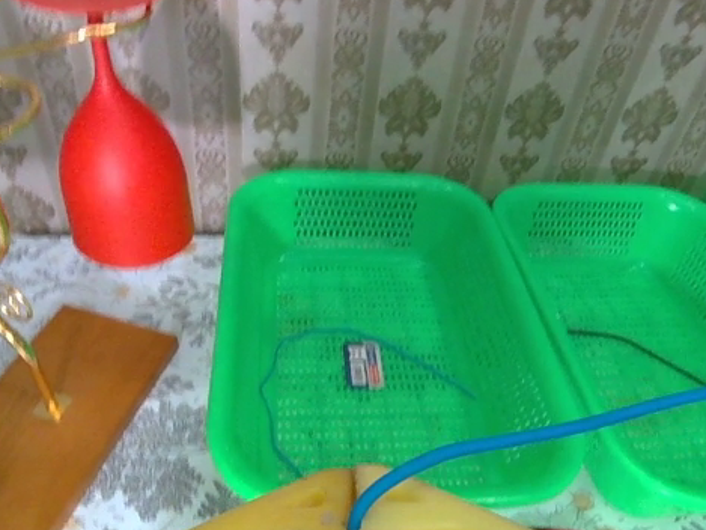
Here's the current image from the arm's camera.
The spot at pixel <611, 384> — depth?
57.1 centimeters
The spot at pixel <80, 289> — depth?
59.9 centimeters
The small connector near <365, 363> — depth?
55.6 centimeters
